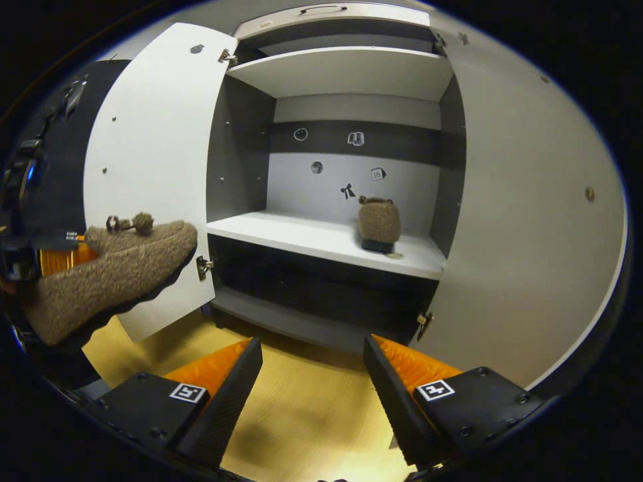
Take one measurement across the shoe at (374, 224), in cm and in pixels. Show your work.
Real size ≈ 6.7 cm
Edges: (358, 224), (400, 224)
Apparent size = 400 - 358 = 42 px
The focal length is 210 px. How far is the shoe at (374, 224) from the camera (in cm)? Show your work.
Depth = focal length · real size / apparent size = 210 · 6.7 / 42 = 33.5 cm
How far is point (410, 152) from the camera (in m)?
0.467
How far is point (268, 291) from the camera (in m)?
0.527
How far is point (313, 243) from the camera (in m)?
0.360
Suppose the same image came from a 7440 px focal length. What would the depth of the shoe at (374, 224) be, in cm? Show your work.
Depth = focal length · real size / apparent size = 7440 · 6.7 / 42 = 1186.9 cm
